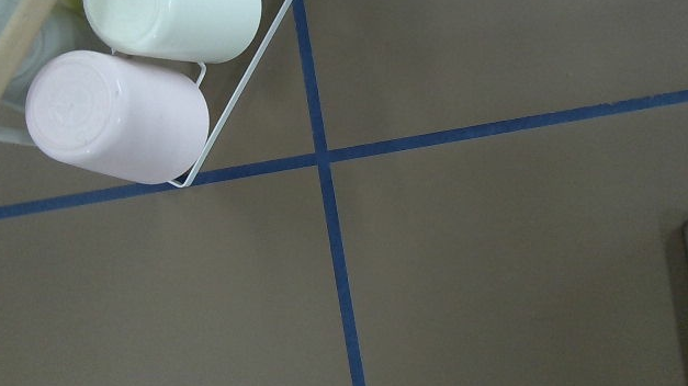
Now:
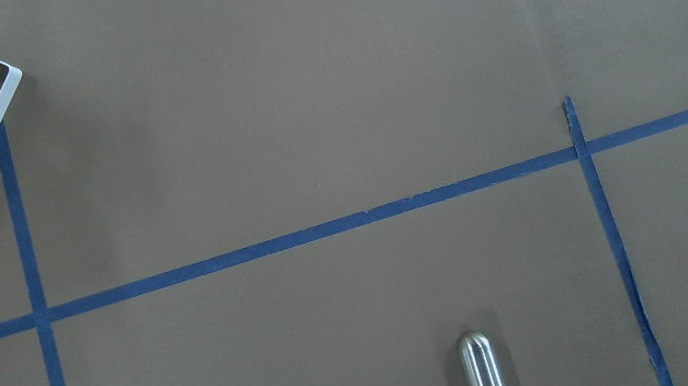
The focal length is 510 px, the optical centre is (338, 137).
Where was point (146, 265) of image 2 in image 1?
[413, 125]
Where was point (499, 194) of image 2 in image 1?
out of view
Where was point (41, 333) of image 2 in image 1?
[320, 170]
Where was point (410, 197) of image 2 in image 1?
[652, 97]
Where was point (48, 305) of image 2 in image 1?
[329, 148]
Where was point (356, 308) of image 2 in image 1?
[593, 186]
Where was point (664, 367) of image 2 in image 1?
out of view
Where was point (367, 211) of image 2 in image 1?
[611, 103]
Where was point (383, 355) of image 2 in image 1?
[613, 229]
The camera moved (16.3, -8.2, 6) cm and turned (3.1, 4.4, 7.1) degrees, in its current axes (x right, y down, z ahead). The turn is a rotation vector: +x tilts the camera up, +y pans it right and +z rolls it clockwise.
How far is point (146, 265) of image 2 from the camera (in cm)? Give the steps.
Match in image 1: (413, 125)
Lens distortion: small
With the camera's turn undone = (413, 125) rotated by (-3.1, -4.4, -7.1) degrees = (373, 146)
Parallax in x = 373 - 146 = 227 px
Pixels from centre = 373 - 338 = 35 px
Depth = (focal length × move right - pixels from centre × move ahead) / parallax = (510 × 16.3 - 35 × 6) / 227 = (8313 - 210) / 227 = 8103 / 227 = 35.7 cm
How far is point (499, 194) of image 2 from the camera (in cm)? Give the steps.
Match in image 1: out of view, so can't triangulate
Depth by eye ≈ 37.1 cm
